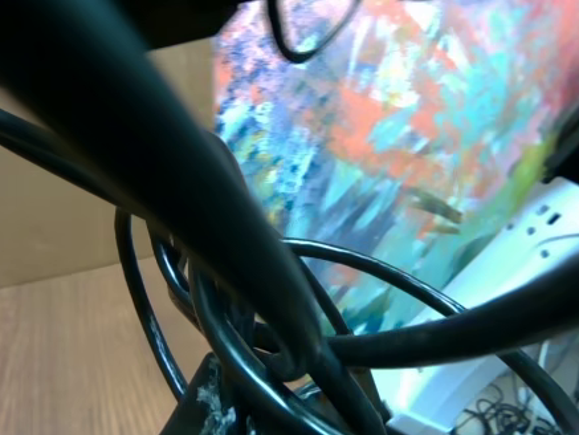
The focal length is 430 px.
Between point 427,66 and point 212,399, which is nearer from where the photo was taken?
point 212,399

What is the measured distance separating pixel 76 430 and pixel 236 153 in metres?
0.534

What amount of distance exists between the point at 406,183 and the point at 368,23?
0.389 m

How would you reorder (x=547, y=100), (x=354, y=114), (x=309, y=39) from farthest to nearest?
1. (x=547, y=100)
2. (x=354, y=114)
3. (x=309, y=39)

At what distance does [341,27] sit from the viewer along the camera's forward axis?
2.613ft

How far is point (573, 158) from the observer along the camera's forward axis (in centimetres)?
28.0

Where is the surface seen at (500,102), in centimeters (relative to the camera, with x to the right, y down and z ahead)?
(50.8, -27.8, 110.7)

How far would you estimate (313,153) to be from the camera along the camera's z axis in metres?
0.905

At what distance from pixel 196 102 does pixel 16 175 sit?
314 mm

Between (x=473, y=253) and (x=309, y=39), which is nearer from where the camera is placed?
(x=309, y=39)

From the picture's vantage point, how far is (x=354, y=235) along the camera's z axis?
1.059 metres

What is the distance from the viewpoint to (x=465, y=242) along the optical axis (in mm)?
1293

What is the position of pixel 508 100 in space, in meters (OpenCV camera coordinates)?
(0.531, -0.287, 1.117)

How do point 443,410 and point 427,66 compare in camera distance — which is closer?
point 443,410

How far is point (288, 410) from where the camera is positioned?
0.067 m

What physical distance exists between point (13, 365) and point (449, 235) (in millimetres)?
1082

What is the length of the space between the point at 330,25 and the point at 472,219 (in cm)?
72.0

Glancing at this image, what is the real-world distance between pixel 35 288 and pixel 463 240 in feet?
3.609

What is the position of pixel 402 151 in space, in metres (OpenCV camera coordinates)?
(0.254, -0.150, 1.020)

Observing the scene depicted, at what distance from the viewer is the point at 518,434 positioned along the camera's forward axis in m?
1.447

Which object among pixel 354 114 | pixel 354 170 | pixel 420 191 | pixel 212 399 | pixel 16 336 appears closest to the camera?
pixel 212 399

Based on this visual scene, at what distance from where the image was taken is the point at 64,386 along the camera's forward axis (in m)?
0.521

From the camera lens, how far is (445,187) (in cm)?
114.5
